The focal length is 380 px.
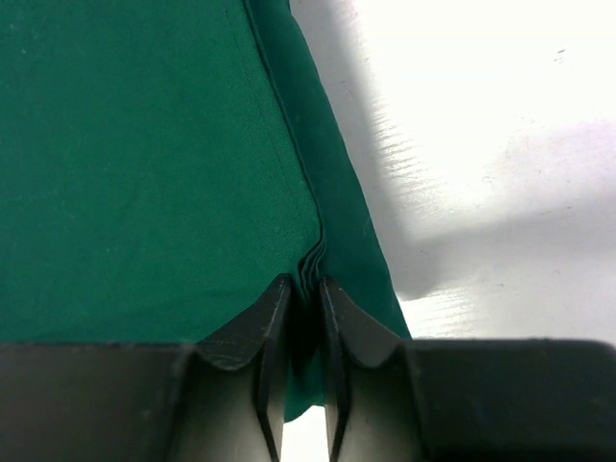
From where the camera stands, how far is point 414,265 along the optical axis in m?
0.20

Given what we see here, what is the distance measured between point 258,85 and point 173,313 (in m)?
0.13

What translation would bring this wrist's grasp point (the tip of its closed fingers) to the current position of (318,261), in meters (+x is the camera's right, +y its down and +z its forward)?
(0.008, -0.007, -0.003)

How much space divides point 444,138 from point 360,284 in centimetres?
8.6

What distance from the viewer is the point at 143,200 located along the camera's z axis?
19.5 cm

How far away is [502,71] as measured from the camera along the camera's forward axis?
0.564 feet

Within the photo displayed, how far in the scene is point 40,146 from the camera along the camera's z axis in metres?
0.22

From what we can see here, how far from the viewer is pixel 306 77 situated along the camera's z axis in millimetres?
160

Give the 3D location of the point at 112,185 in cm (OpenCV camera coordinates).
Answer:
(-10.5, -2.4, 20.3)

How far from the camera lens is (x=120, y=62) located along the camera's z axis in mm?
182

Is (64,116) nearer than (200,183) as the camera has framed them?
No

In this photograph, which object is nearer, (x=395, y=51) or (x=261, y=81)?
(x=261, y=81)

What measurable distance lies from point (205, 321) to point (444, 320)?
0.412 feet

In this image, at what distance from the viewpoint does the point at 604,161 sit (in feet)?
0.53

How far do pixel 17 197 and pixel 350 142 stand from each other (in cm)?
21.1

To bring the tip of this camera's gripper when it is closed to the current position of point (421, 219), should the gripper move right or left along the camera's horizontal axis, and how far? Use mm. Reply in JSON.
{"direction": "right", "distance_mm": 63}

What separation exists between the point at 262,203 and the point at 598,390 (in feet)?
0.45

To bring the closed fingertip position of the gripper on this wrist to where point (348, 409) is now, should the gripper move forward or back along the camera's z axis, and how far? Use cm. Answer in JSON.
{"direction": "back", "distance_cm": 9.8}

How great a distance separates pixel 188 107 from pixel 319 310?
0.11 m

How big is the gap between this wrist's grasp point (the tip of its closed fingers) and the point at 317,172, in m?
0.04

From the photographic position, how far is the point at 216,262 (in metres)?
0.18

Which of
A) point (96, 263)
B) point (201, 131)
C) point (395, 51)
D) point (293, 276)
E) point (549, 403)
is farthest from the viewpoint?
point (96, 263)

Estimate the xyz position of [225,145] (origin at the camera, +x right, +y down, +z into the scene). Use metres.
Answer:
(-0.034, -0.036, 0.162)

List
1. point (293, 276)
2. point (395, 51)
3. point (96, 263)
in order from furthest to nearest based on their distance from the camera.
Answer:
point (96, 263) → point (395, 51) → point (293, 276)

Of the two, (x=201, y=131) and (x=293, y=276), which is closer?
(x=293, y=276)

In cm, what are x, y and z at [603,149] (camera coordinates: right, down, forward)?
(12.9, -3.5, 16.2)

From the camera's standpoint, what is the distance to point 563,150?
0.17 metres
